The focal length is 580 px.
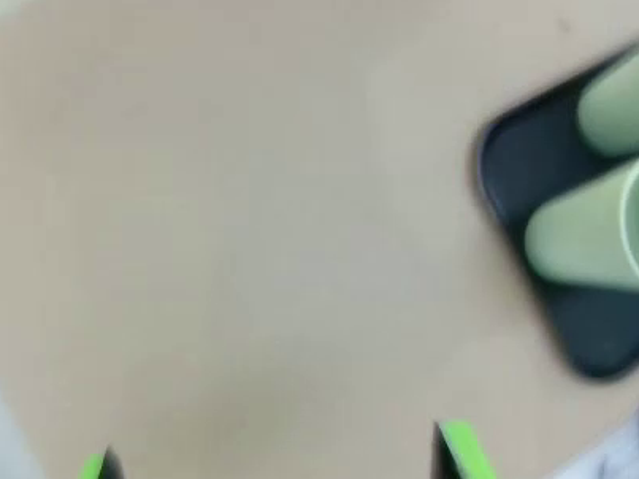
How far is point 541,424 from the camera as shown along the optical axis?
468 mm

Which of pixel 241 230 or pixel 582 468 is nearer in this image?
pixel 241 230

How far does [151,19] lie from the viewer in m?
0.45

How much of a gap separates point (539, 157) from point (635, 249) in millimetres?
119

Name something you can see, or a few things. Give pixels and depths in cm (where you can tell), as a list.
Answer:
- cups (630, 218)
- tray (598, 322): 47.8 cm

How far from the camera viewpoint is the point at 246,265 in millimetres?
449

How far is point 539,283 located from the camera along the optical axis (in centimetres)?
47.3

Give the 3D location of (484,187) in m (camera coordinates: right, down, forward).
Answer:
(0.137, -0.042, 0.466)

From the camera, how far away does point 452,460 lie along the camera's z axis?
119mm

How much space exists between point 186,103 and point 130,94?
0.05 metres

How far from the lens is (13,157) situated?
0.43 meters

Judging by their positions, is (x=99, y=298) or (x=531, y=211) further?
(x=531, y=211)

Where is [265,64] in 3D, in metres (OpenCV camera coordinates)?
(-0.042, -0.145, 0.461)

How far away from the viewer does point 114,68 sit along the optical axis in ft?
1.46

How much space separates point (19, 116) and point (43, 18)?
9.3cm

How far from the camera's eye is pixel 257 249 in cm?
45.1

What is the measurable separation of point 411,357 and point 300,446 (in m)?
0.11

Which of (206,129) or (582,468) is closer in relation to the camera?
(206,129)
